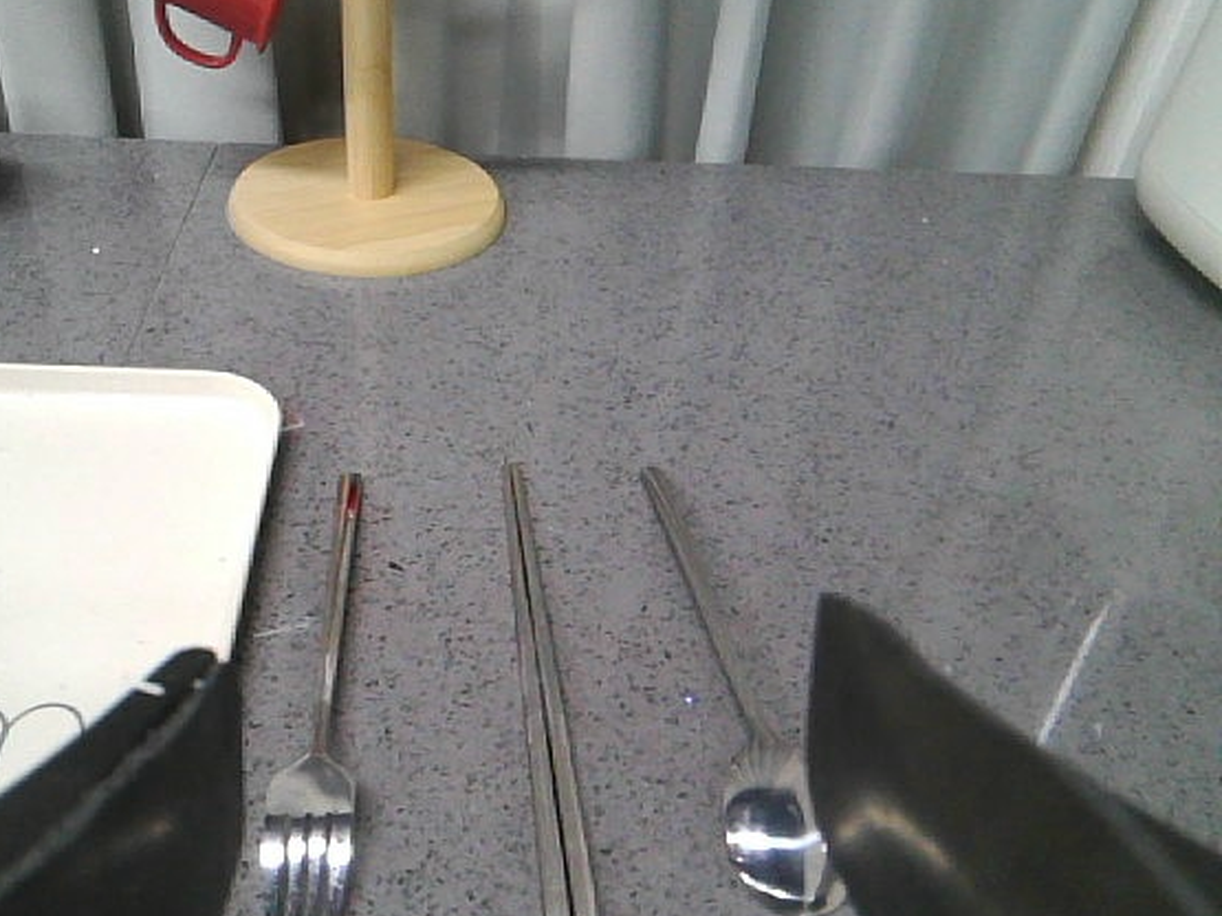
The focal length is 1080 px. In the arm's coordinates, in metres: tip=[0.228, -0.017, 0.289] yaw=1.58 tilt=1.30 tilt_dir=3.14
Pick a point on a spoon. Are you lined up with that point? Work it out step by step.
Spoon: pixel (732, 679)
Where the gripper would land, going straight down: below the image
Offset right in the image ≈ 0.068 m
Offset up in the image ≈ 0.159 m
Image right, in the arm's axes = (cos(yaw), sin(yaw)) = (cos(1.58), sin(1.58)) = (-0.009, 1.000)
Image up, in the arm's axes = (-sin(yaw), cos(yaw)) = (-1.000, -0.009)
Move = offset right × image right + offset up × image up = 0.068 × (-0.009, 1.000) + 0.159 × (-1.000, -0.009) = (-0.160, 0.067) m
Goal = tip + move = (0.228, -0.017) + (-0.160, 0.067) = (0.068, 0.050) m
Distance to move = √((-0.160)² + 0.067²) = 0.173 m
Lined up (within 0.02 m)? 0.173 ≥ 0.02, so no
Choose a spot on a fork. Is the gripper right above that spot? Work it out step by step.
Fork: pixel (324, 734)
Where the gripper would land, going straight down: below the image
Offset right in the image ≈ -0.059 m
Offset up in the image ≈ 0.134 m
Image right, in the arm's axes = (cos(yaw), sin(yaw)) = (cos(1.58), sin(1.58)) = (-0.009, 1.000)
Image up, in the arm's axes = (-sin(yaw), cos(yaw)) = (-1.000, -0.009)
Move = offset right × image right + offset up × image up = -0.059 × (-0.009, 1.000) + 0.134 × (-1.000, -0.009) = (-0.133, -0.060) m
Goal = tip + move = (0.228, -0.017) + (-0.133, -0.060) = (0.095, -0.077) m
Distance to move = √((-0.133)² + (-0.060)²) = 0.146 m
Lined up (within 0.02 m)? 0.146 ≥ 0.02, so no
